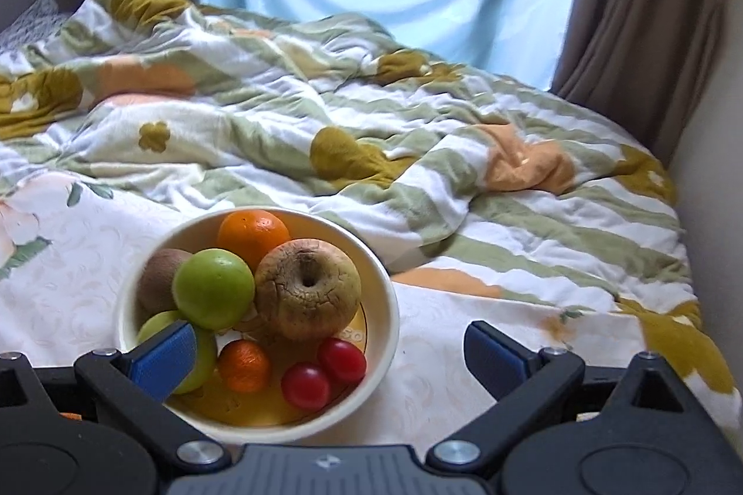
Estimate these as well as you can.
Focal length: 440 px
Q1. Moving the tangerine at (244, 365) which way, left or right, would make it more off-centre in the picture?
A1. left

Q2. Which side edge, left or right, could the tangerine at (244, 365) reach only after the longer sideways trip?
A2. right

